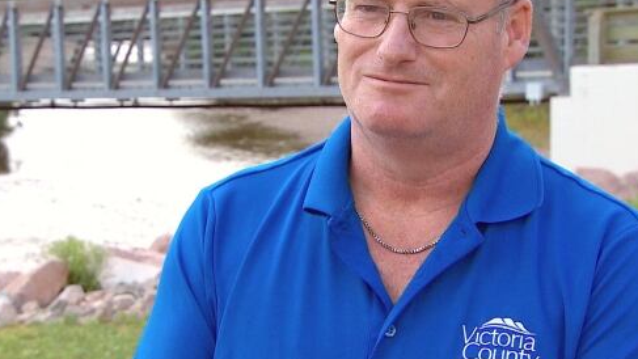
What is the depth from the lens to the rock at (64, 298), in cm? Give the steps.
Edge pixels: (50, 314), (81, 286)
True size across the view ≈ 34.1 cm
Apparent size = √((81 - 50)² + (314 - 286)²) = 42 px
Focal length ≈ 1070 px
Distance = focal length · true size / apparent size = 1070 · 34.1 / 42 = 868.7 cm
